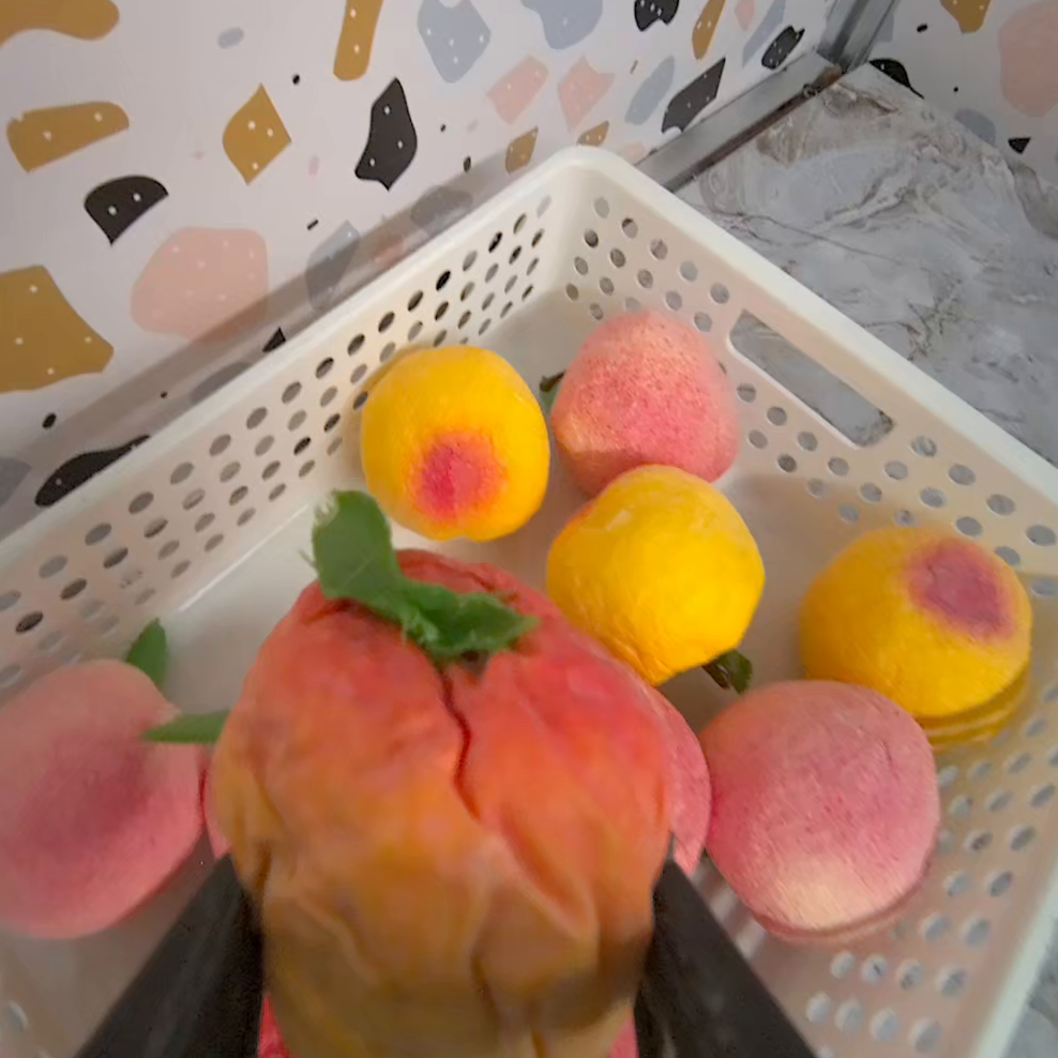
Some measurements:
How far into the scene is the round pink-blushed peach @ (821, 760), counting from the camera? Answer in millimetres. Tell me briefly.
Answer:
The round pink-blushed peach @ (821, 760) is at a depth of 202 millimetres.
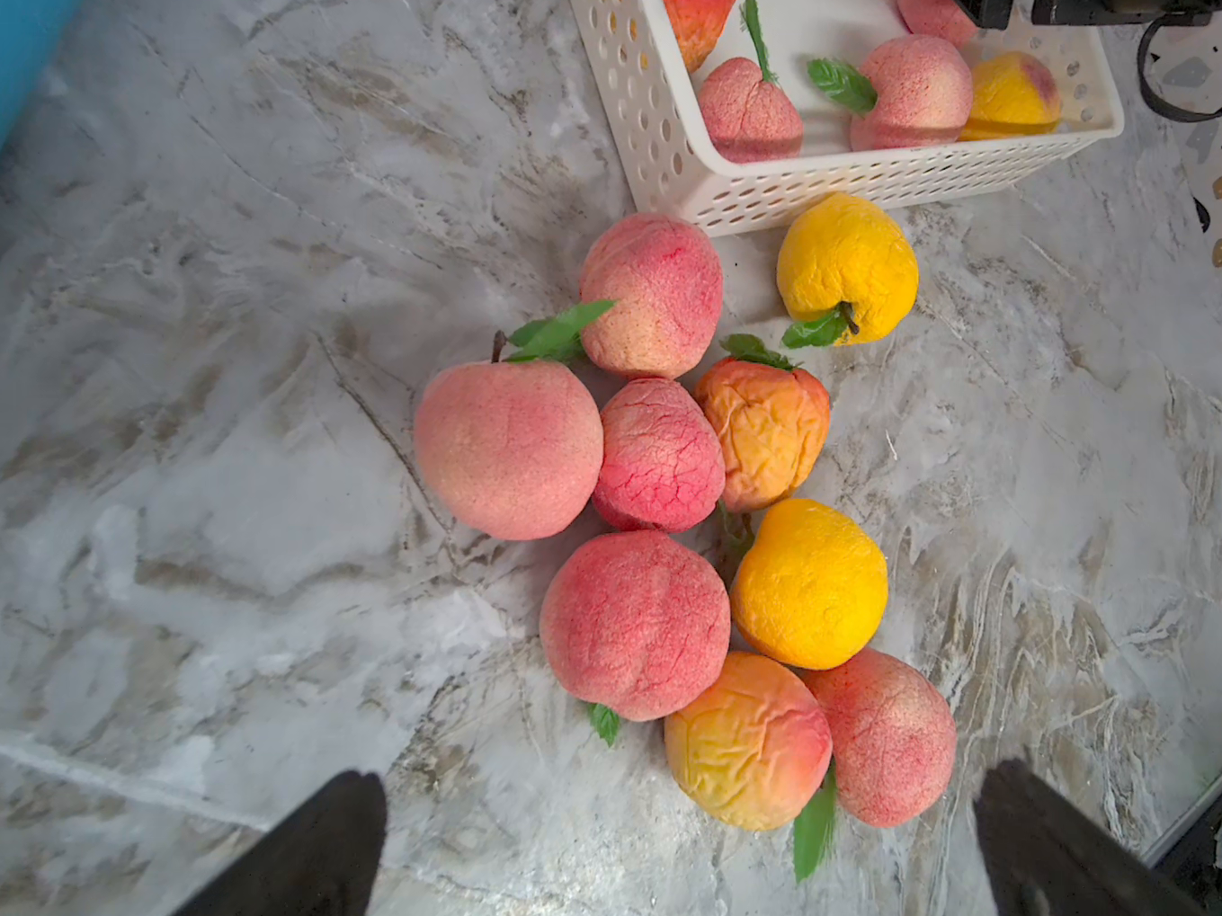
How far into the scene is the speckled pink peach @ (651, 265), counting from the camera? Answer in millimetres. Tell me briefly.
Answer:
The speckled pink peach @ (651, 265) is at a depth of 240 millimetres.
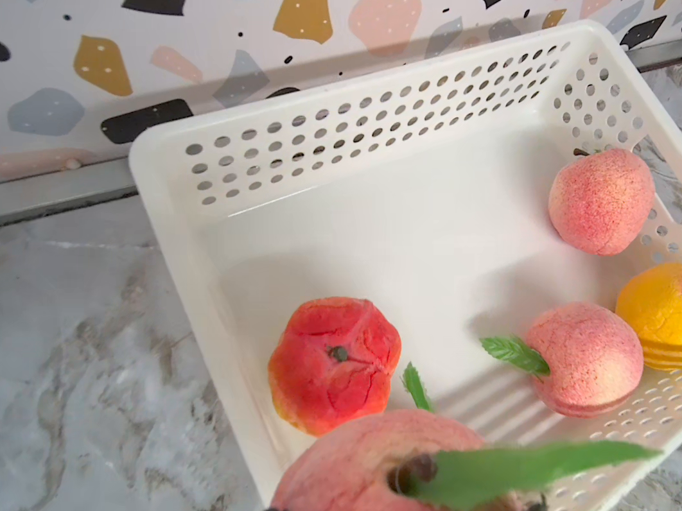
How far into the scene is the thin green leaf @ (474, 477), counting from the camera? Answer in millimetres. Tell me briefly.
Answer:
The thin green leaf @ (474, 477) is at a depth of 87 millimetres.
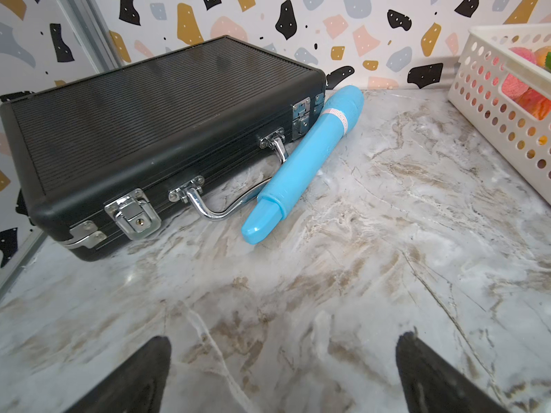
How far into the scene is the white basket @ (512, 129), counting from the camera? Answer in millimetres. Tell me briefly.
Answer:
The white basket @ (512, 129) is at a depth of 252 millimetres.
